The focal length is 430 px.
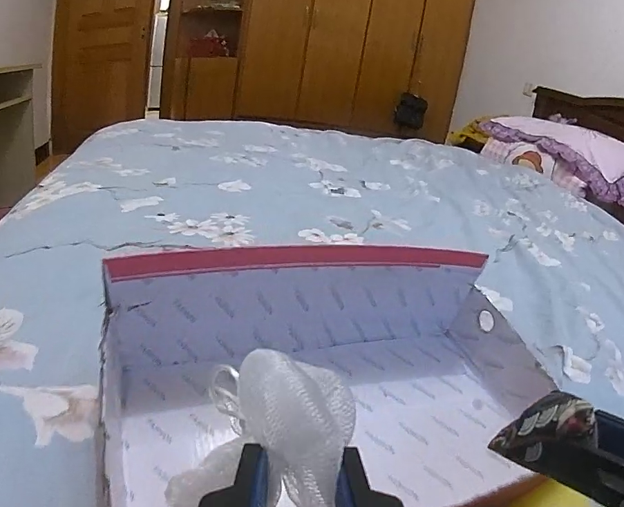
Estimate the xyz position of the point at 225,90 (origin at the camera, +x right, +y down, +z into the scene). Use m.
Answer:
(-0.581, -1.170, 2.796)

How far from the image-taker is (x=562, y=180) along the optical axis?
1279 millimetres

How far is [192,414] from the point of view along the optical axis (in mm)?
245

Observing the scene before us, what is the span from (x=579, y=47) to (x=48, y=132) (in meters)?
3.70

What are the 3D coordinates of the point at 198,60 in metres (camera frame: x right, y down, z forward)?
(-0.768, -1.416, 2.734)

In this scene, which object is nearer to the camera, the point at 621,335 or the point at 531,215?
the point at 621,335

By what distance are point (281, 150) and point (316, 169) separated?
0.17 metres

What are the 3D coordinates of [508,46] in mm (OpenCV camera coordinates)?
(1322, -1494, 2444)

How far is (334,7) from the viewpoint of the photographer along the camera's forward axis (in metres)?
2.59

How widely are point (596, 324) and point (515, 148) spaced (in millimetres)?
1237

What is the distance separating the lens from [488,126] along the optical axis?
5.539 feet

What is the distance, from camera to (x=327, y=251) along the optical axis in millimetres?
275

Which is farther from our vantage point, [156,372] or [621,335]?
[621,335]

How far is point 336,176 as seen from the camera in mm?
843

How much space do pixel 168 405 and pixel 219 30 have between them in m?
3.22

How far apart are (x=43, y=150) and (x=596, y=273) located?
3460 mm

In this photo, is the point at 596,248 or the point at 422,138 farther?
the point at 422,138

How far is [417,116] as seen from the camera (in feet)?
9.65

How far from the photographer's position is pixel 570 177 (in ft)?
4.13

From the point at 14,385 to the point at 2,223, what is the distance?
1.247 feet

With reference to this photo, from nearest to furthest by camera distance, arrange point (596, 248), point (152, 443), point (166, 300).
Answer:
point (152, 443)
point (166, 300)
point (596, 248)

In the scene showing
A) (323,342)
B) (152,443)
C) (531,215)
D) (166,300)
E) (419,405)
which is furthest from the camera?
(531,215)

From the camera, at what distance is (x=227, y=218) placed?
0.54 metres
